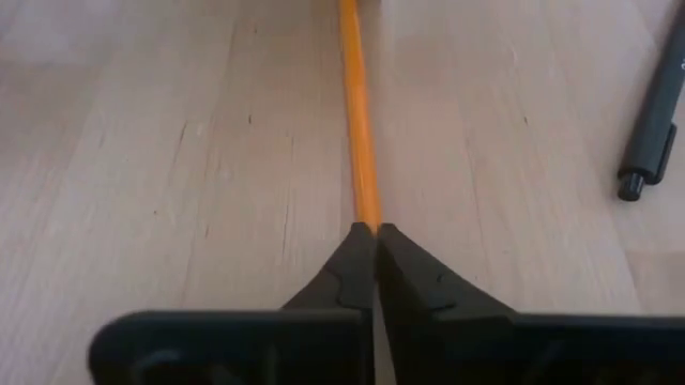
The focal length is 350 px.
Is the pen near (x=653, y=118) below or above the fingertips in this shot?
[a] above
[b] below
a
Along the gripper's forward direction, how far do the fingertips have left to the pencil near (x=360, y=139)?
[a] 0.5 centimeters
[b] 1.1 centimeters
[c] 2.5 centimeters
c
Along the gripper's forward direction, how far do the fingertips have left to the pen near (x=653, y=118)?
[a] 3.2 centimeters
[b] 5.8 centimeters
a
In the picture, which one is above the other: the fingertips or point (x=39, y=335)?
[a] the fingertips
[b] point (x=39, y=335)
a
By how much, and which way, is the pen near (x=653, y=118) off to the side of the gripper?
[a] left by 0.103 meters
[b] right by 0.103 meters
b
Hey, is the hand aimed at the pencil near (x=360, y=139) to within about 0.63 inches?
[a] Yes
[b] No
b
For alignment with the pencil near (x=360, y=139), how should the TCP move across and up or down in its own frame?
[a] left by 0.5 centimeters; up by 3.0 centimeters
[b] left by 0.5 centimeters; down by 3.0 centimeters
a
